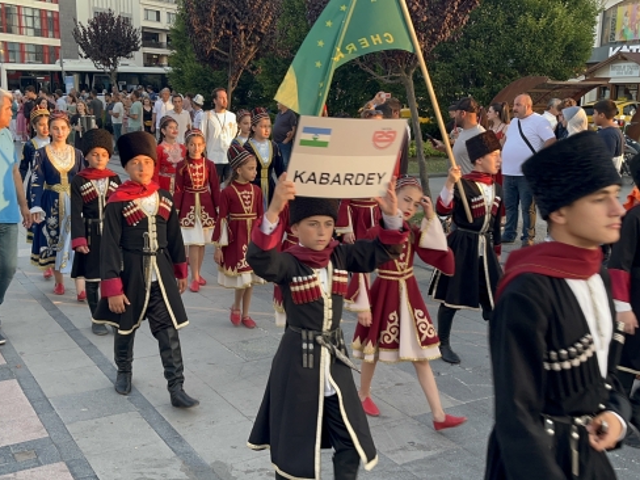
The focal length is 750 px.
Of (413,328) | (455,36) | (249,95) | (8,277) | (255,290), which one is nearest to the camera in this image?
(413,328)

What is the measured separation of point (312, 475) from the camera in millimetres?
3482

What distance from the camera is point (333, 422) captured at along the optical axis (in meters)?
3.62

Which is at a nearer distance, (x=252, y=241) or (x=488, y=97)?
(x=252, y=241)

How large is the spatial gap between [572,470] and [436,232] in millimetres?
2482

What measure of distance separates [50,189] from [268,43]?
10123mm

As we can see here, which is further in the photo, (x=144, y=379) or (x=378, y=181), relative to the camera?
(x=144, y=379)

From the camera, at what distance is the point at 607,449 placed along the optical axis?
2481 mm

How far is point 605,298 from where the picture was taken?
8.36 feet

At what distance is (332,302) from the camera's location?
3.74 metres

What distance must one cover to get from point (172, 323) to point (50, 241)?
3.35 m

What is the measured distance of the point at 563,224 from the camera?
8.18 feet

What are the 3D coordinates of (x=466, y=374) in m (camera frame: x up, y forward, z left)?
(-1.05, 5.94, -1.14)

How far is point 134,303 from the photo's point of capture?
5266 millimetres

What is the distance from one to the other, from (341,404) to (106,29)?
34143 millimetres

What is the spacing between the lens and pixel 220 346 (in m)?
6.62

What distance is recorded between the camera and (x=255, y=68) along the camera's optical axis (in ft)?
78.5

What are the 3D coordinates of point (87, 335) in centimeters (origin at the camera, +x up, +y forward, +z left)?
(-88, 691, 216)

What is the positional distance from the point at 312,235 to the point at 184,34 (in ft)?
89.4

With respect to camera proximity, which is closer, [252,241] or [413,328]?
[252,241]

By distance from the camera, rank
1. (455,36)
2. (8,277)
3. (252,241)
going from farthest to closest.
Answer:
(455,36) > (8,277) > (252,241)

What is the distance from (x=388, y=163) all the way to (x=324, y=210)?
0.39 metres

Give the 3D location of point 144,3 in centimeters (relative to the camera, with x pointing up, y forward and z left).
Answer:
(2388, 7520, 1766)
